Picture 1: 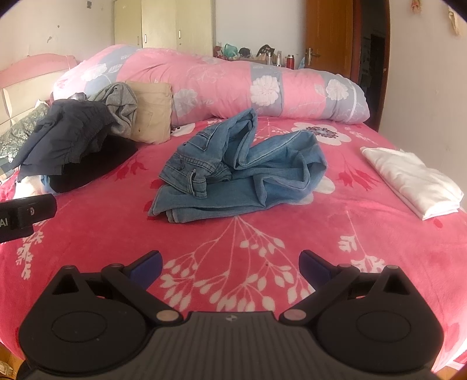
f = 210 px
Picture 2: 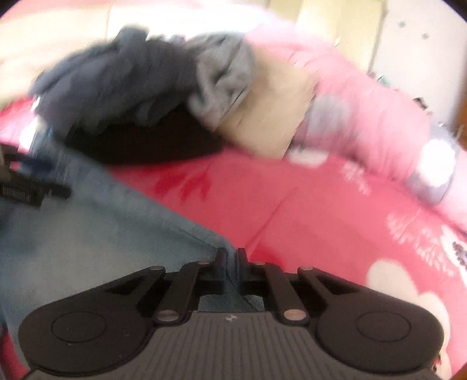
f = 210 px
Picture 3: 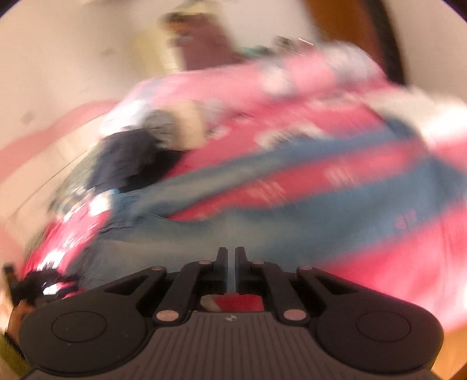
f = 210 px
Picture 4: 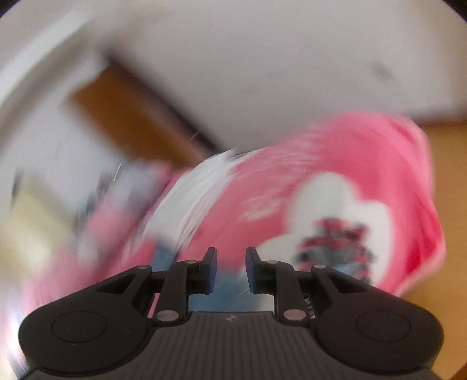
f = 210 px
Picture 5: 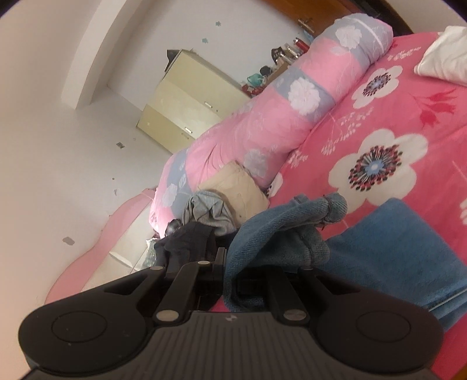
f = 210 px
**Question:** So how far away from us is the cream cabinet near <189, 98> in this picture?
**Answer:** 82.9 in

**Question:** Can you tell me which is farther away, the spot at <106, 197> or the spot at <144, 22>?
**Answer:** the spot at <144, 22>

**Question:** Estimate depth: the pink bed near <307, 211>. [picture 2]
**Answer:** 12.5 in

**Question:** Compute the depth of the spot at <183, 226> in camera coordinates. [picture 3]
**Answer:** 16.2 in

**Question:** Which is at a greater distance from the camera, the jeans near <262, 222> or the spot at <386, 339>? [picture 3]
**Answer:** the jeans near <262, 222>

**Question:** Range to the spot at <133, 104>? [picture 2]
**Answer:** 10.4 in

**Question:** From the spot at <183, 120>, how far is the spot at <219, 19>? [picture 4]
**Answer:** 77.5 in

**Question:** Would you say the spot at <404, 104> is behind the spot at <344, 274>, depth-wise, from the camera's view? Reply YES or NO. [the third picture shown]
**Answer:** YES

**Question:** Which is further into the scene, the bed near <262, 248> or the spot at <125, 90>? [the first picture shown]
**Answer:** the spot at <125, 90>

